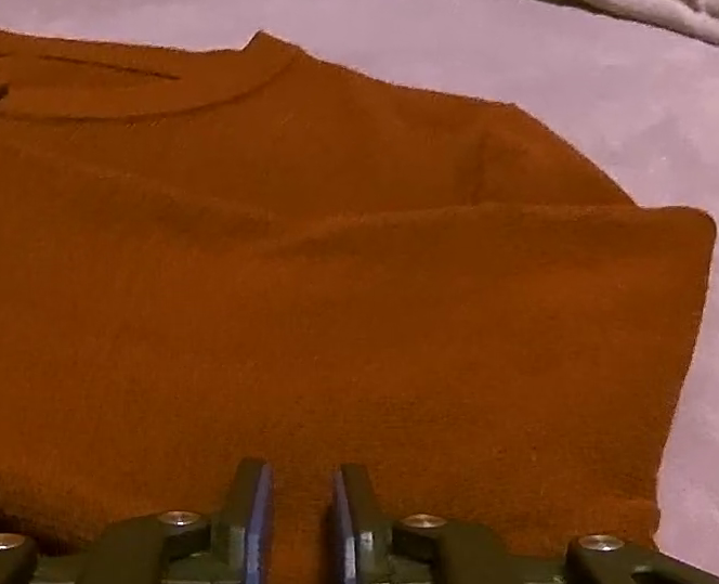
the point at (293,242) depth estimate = 7.9 inches
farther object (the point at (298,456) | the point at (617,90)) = the point at (617,90)
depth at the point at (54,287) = 7.0 inches
